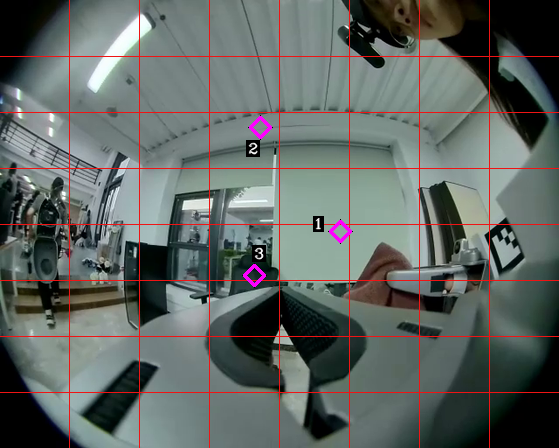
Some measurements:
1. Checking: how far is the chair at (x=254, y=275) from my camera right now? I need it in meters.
1.34 meters
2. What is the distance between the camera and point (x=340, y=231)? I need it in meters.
1.43 meters
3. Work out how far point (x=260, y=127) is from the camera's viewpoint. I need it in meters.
1.58 meters
